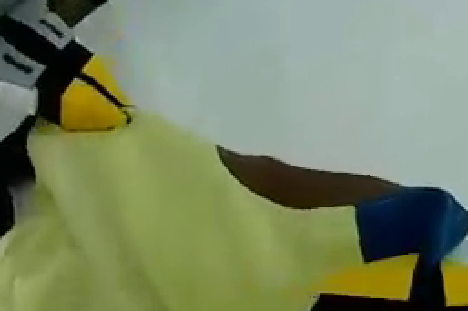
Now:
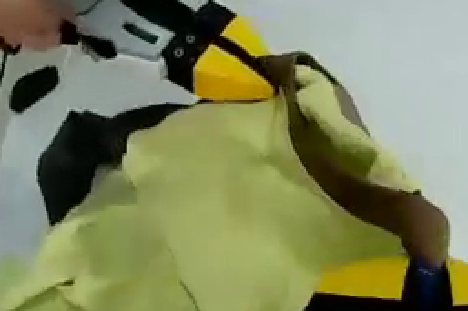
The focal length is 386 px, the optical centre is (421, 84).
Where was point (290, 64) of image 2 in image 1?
moved
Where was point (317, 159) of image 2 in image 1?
moved
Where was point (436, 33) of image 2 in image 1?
out of view
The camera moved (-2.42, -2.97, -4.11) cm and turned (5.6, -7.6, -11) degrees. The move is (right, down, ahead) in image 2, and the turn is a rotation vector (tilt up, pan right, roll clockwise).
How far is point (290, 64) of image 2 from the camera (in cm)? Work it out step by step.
Match in image 1: it moved, so can't triangulate
Estimated depth ≈ 19.8 cm
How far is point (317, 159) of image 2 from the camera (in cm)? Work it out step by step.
Match in image 1: it moved, so can't triangulate
Estimated depth ≈ 15.2 cm
